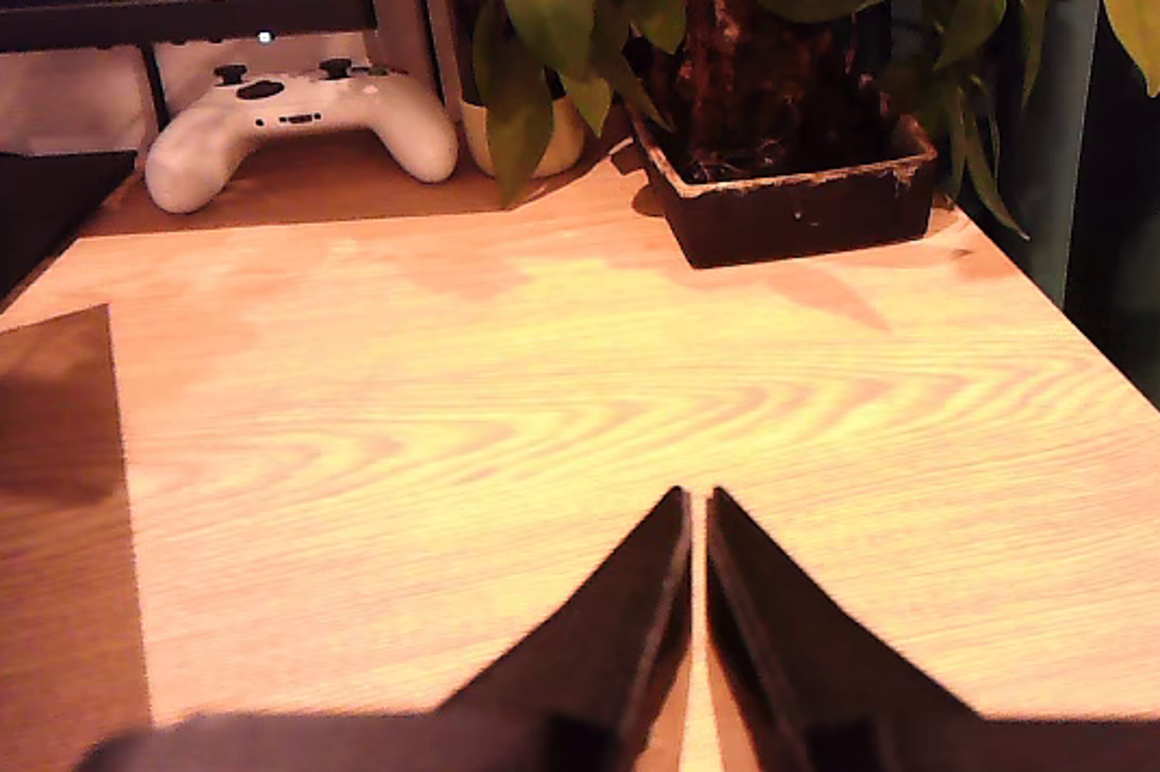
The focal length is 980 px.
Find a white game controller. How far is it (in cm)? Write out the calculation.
Pixel: (246, 113)
Endpoints: (152, 145), (443, 110)
Size in pixels = sqrt((443 - 152)^2 + (145 - 110)^2) = 293 px
Physical size: about 15.0 cm
Depth = focal length * physical size / size in pixels = 980 * 15.0 / 293 = 50.2 cm
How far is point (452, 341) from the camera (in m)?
0.412
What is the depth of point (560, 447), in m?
0.351
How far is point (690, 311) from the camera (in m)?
0.424
